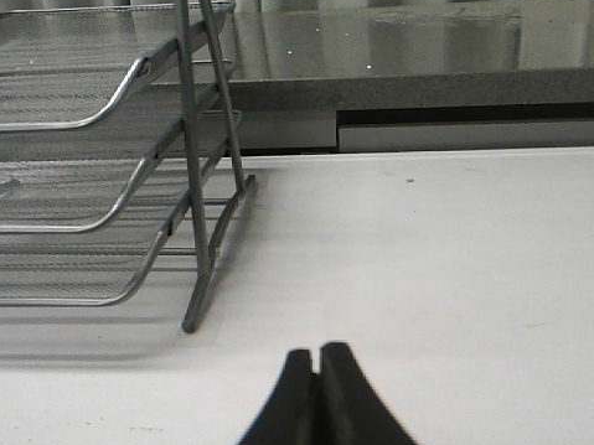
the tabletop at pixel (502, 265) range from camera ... 50.1 cm
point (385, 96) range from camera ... 71.2 cm
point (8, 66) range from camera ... 55.5 cm
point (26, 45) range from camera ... 63.8 cm
